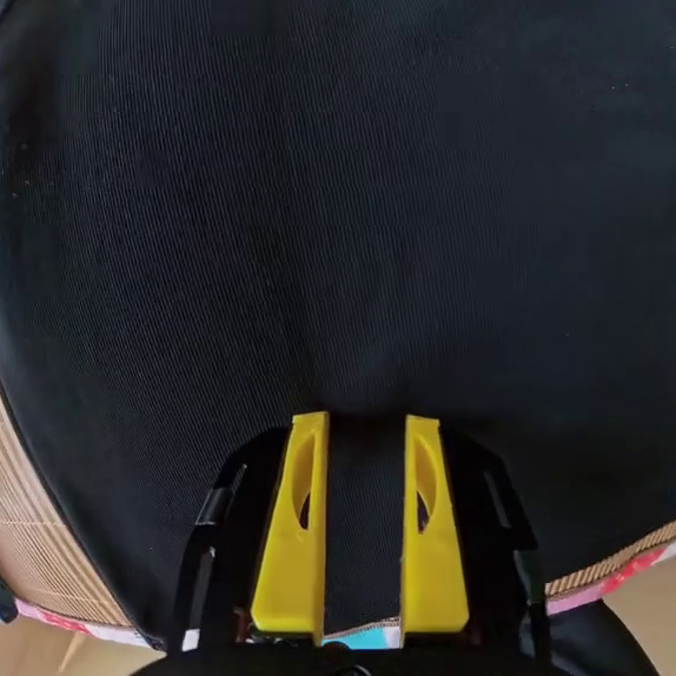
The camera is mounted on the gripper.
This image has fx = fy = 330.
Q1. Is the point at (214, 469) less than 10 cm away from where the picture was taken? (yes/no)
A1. No

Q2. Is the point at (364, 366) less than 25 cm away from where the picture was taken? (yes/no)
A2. Yes

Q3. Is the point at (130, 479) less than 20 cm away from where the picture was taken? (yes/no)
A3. Yes

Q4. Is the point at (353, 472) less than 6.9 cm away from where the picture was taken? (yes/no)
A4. No

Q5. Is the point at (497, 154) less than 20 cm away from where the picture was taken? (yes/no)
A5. Yes

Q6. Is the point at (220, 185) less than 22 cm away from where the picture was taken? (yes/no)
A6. Yes

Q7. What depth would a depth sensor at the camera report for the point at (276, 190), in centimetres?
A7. Around 11.4 cm.

